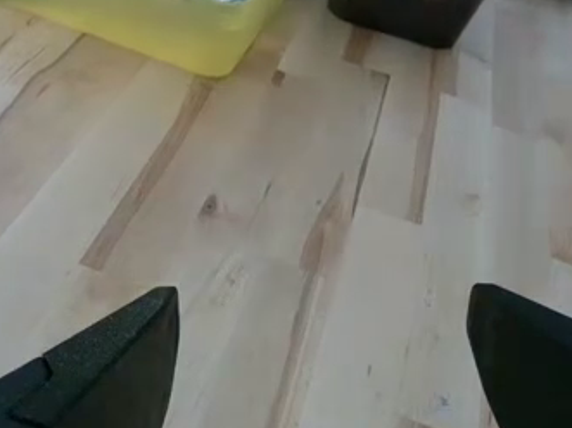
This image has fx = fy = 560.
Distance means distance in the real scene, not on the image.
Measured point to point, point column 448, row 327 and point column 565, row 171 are 19.3 centimetres apart.
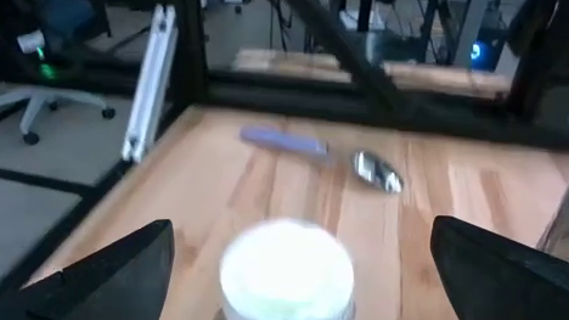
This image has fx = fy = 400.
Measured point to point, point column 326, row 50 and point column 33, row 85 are 37.2 centimetres apart.
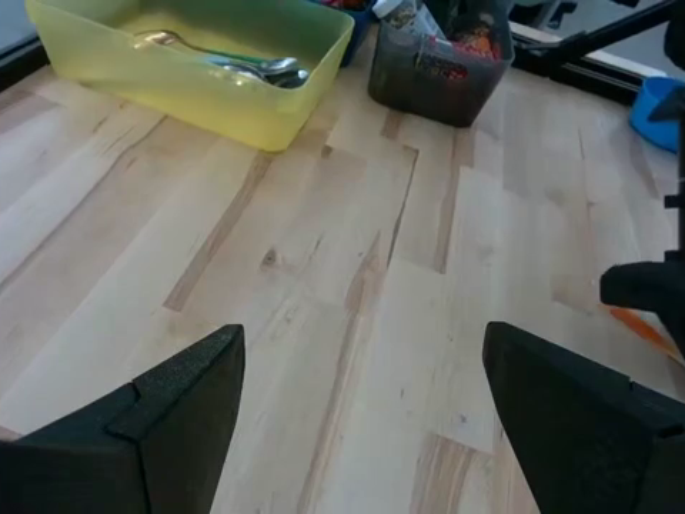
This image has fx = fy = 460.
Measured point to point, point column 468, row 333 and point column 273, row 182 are 19.5 centimetres apart.
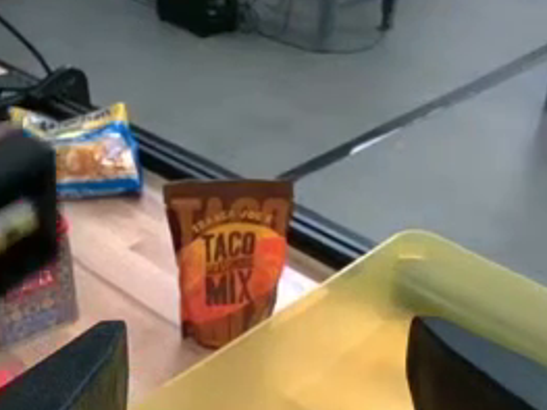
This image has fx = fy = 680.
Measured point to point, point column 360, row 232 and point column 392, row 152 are 57.5 centimetres apart.
